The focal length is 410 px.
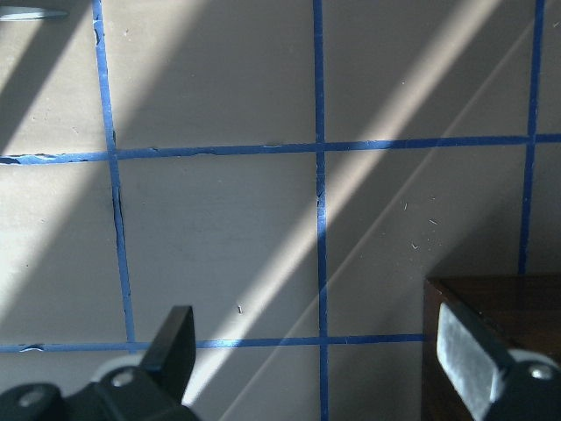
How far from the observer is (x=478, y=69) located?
0.446 meters

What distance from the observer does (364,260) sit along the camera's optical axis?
486 mm

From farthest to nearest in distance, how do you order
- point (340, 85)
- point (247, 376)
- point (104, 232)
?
point (247, 376)
point (104, 232)
point (340, 85)

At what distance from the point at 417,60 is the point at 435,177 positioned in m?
0.131

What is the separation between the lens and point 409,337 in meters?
0.505

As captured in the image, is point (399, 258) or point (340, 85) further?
point (399, 258)

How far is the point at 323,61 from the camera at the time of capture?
1.463ft

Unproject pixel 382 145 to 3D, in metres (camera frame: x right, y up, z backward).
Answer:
(0.107, 0.072, -0.462)

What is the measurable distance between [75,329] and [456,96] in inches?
20.74

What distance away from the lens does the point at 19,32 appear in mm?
442

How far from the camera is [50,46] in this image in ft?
1.458

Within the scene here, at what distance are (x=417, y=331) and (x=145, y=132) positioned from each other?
1.312 ft

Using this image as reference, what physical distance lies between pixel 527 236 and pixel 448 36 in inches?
9.69

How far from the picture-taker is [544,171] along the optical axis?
18.31 inches

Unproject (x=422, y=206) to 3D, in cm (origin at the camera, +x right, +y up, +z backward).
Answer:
(15.5, 0.3, -47.4)

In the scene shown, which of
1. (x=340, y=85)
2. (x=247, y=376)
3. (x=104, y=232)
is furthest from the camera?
(x=247, y=376)

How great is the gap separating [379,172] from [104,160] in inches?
12.36

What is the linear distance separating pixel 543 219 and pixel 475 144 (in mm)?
122

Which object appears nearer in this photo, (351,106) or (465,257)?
(351,106)

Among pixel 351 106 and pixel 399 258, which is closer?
pixel 351 106

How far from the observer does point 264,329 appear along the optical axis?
1.650ft

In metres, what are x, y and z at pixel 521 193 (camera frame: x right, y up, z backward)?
(0.268, 0.018, -0.470)

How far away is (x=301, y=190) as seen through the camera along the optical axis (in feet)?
1.547
